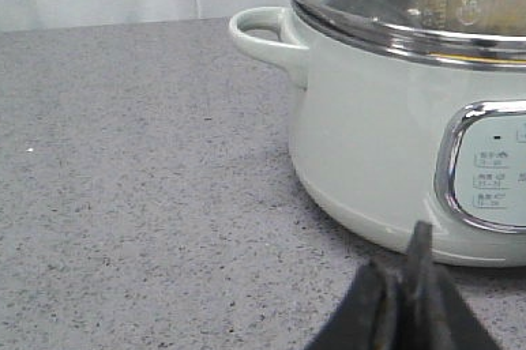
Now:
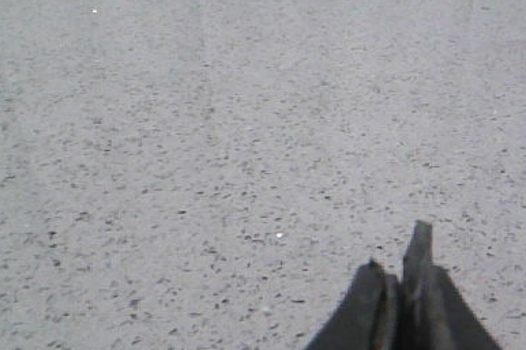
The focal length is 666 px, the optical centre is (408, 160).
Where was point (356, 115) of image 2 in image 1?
[91, 301]
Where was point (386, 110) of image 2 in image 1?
[121, 286]
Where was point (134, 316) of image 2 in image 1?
out of view
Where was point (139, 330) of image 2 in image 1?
out of view
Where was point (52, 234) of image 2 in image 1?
out of view
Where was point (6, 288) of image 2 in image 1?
out of view
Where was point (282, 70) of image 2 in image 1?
[7, 261]
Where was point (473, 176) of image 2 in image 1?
[208, 344]
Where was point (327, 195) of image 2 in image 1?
out of view
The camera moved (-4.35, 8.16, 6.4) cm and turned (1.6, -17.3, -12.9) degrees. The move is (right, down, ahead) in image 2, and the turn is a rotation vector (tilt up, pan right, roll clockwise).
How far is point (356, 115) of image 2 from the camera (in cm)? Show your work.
Match in image 1: (91, 301)
Lens distortion: small
Without the rotation = (91, 301) rotated by (-1.6, 17.3, 12.9) degrees = (288, 260)
Disparity in y = 260 − 115 = 145 px
Pixels from centre = 260 − 160 = 100 px
Depth = (focal length × move down − pixels from centre × move ahead) / disparity = (666 × 8.16 − 100 × 6.4) / 145 = (5434.56 − 640) / 145 = 4794.56 / 145 = 33.1 cm
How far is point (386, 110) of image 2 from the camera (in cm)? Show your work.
Match in image 1: (121, 286)
Lens distortion: small
Without the rotation = (121, 286) rotated by (-1.6, 17.3, 12.9) degrees = (315, 254)
Disparity in y = 254 − 110 = 144 px
Pixels from centre = 254 − 160 = 94 px
Depth = (focal length × move down − pixels from centre × move ahead) / disparity = (666 × 8.16 − 94 × 6.4) / 144 = (5434.56 − 601.6) / 144 = 4832.96 / 144 = 33.6 cm
